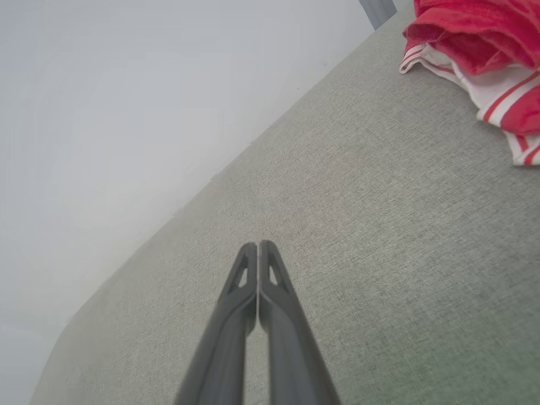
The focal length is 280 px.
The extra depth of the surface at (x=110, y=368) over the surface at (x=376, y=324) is 15 centimetres.
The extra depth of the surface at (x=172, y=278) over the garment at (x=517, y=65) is 16 centimetres.
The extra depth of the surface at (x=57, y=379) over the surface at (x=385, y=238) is 25 centimetres.
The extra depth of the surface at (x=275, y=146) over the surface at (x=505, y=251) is 19 centimetres.
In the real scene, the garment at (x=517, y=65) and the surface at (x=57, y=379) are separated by 66 centimetres, point to point.
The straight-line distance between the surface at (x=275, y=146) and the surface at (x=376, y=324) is 22 centimetres.
